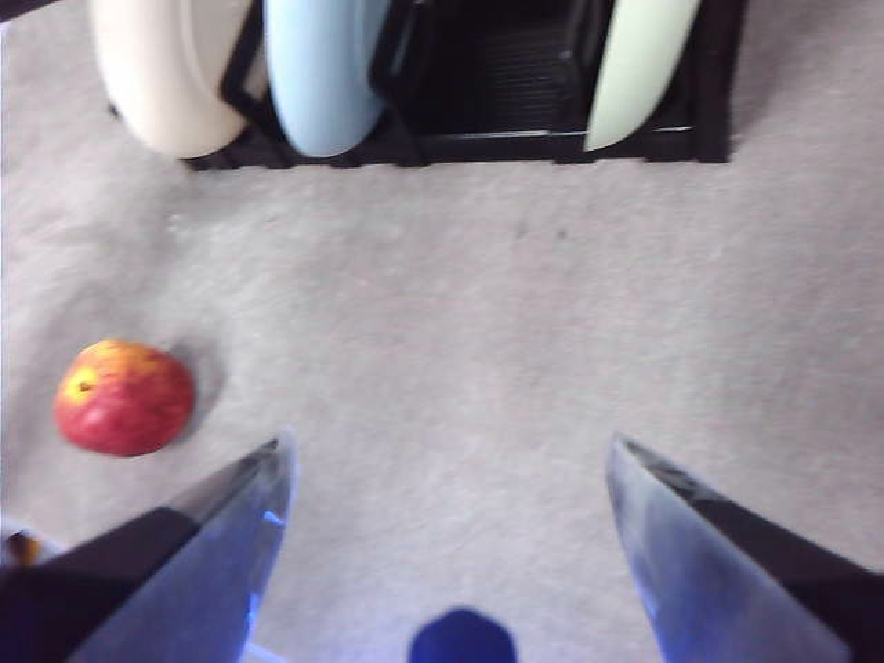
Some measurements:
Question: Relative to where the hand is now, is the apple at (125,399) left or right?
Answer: left

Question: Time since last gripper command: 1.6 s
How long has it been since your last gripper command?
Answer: It has been 1.6 seconds since my last gripper command.

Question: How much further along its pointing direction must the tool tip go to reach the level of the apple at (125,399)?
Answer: 21.8 centimeters

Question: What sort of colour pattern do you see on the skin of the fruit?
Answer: Its skin is mottled red with yellow patches.

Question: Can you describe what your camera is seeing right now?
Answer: I see a red and yellow fruit on a grey surface, with a black rack holding cream, blue and pale green dishes at the top and my gripper's fingers at the bottom.

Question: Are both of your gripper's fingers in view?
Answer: Yes, both fingers are visible near the bottom of the picture.

